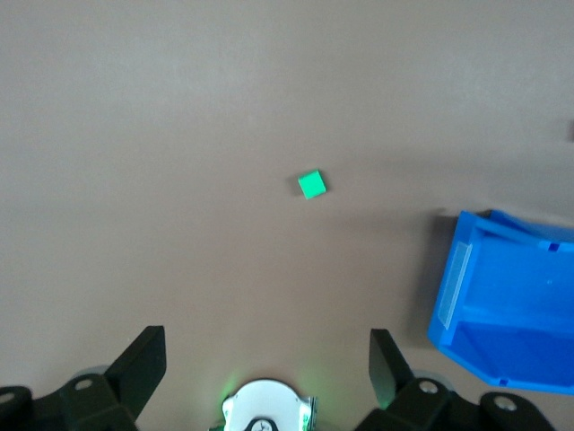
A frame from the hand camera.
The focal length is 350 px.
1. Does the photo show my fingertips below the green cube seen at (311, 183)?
yes
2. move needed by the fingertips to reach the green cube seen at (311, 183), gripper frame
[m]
right 0.044 m, up 0.084 m, forward 0.400 m
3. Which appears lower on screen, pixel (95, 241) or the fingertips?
the fingertips
